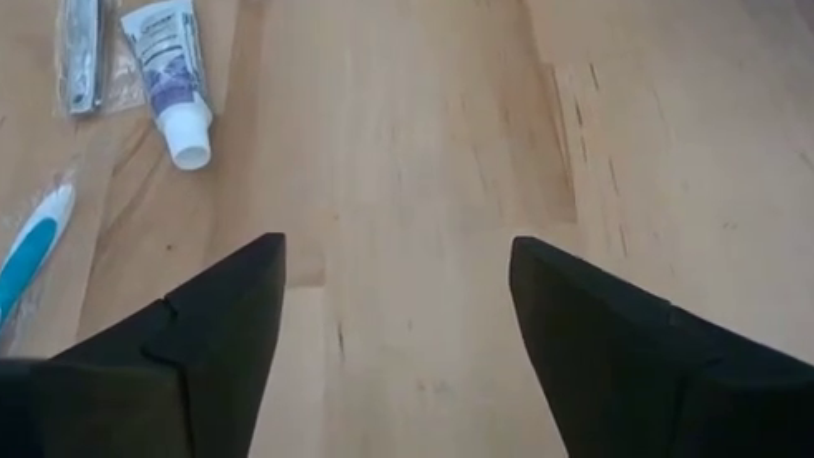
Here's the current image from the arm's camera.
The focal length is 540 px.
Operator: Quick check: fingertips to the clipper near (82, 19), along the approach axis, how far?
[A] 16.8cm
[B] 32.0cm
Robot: A
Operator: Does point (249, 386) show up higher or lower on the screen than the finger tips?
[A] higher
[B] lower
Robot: B
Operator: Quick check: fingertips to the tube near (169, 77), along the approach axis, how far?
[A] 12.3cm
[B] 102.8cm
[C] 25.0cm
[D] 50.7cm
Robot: A
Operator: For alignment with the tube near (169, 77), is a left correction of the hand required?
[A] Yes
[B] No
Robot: A
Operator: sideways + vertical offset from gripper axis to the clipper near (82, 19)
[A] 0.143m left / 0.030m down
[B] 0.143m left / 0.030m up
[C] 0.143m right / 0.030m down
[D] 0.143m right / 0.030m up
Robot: B
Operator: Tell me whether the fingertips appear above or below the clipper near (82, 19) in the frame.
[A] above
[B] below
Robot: B
